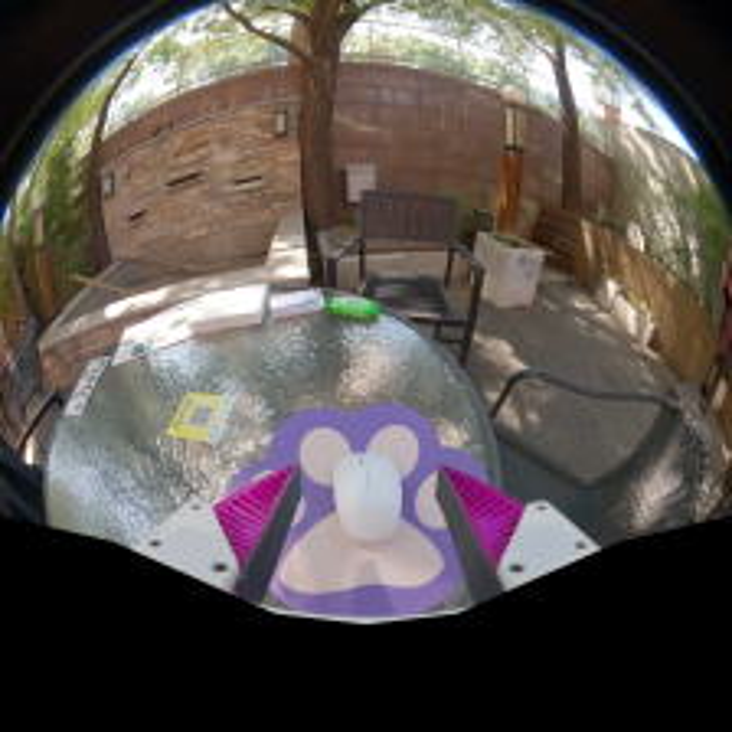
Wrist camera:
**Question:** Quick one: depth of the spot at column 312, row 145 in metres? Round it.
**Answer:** 2.2

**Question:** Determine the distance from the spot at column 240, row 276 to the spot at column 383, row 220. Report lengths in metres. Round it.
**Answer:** 0.8

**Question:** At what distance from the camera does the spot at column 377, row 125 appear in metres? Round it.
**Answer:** 2.4

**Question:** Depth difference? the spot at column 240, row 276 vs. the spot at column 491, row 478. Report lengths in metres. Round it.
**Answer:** 1.1

